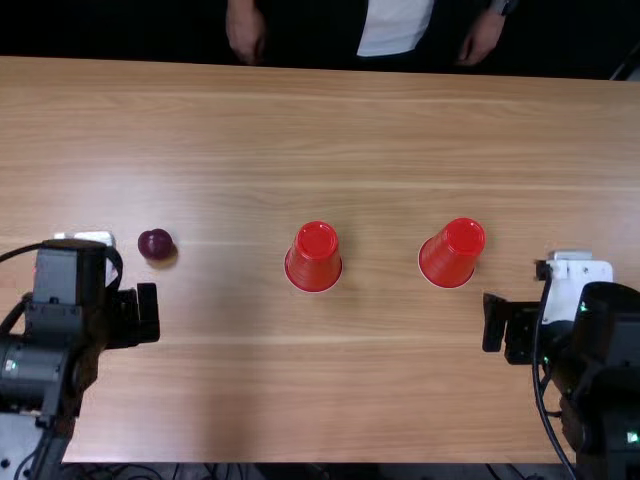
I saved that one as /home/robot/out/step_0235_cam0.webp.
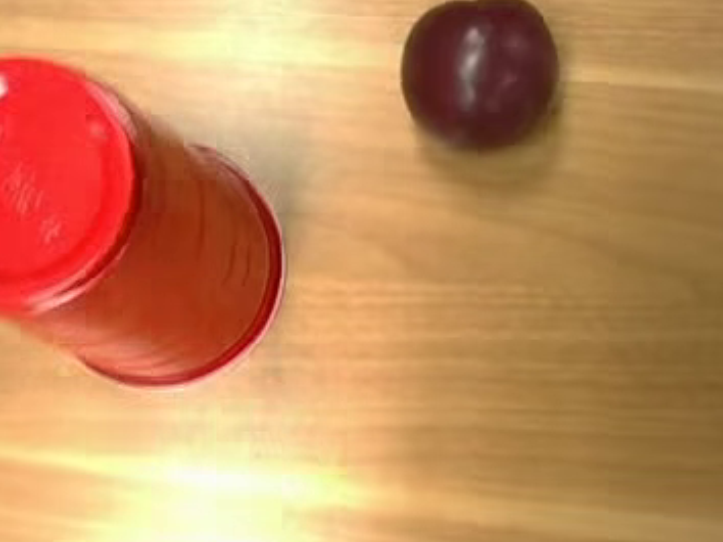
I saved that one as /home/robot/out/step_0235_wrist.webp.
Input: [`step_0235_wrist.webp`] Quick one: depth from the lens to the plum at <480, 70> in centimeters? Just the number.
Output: 25.6
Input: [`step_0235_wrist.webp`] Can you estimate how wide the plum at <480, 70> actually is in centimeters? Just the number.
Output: 5.2
